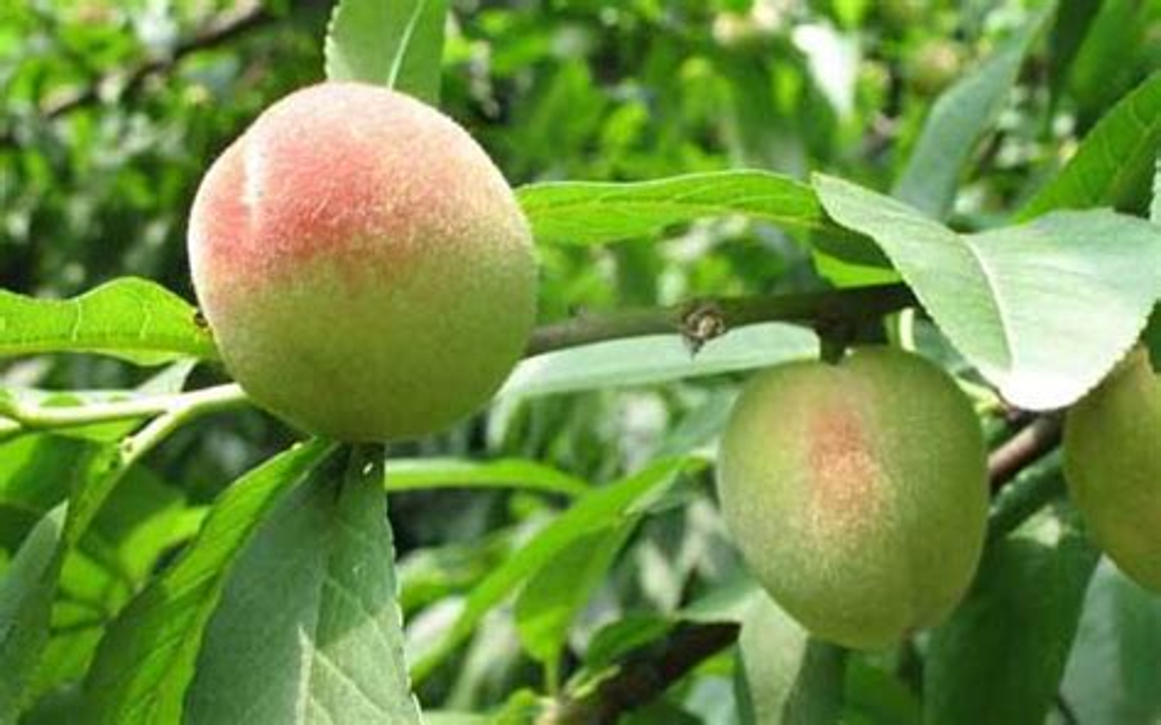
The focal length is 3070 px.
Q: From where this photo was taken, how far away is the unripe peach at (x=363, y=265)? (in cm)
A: About 41.6 centimetres
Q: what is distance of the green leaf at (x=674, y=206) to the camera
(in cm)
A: About 45.5 centimetres
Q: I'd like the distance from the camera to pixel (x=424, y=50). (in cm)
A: About 48.7 centimetres
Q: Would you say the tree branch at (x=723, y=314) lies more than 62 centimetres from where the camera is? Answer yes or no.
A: No
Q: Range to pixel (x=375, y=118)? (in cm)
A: About 43.3 centimetres
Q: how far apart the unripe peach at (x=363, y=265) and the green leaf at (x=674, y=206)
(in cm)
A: About 5.9 centimetres
